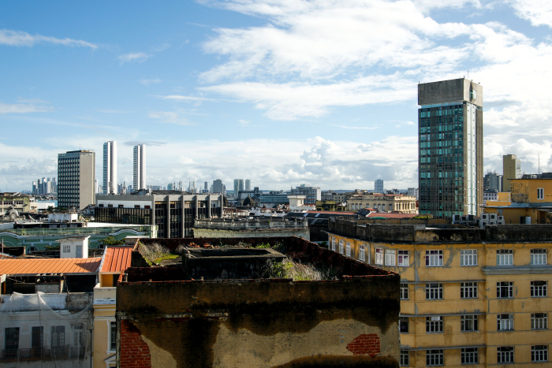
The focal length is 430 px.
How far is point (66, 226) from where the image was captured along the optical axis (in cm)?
5306

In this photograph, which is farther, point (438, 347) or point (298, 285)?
point (438, 347)

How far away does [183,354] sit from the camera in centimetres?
1230

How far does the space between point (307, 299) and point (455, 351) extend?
1918 centimetres

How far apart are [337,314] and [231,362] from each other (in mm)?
3397

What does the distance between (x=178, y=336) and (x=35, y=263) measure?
52.7ft

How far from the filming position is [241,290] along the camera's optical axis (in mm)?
12641

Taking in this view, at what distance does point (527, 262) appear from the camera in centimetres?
2711

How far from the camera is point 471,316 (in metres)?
27.2

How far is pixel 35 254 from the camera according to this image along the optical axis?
37.0 metres

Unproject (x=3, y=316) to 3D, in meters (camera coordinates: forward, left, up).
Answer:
(19.08, 12.04, -5.86)

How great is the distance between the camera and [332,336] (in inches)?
504

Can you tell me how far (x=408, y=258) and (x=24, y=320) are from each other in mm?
21054

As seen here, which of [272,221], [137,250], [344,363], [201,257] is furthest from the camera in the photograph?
[272,221]

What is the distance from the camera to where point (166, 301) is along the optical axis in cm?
1234

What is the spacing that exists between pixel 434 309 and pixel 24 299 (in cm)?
2272

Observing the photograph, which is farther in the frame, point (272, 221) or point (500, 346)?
point (272, 221)

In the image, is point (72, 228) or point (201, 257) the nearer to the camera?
point (201, 257)

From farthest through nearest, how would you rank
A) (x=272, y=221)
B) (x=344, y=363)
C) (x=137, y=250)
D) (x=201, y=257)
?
1. (x=272, y=221)
2. (x=137, y=250)
3. (x=201, y=257)
4. (x=344, y=363)

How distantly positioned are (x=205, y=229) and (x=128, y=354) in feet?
102

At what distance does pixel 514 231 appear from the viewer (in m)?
27.1

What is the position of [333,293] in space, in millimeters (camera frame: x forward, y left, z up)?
(12867, -1728, -3267)

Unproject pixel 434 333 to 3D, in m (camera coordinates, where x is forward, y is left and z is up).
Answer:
(26.98, -9.93, -9.37)
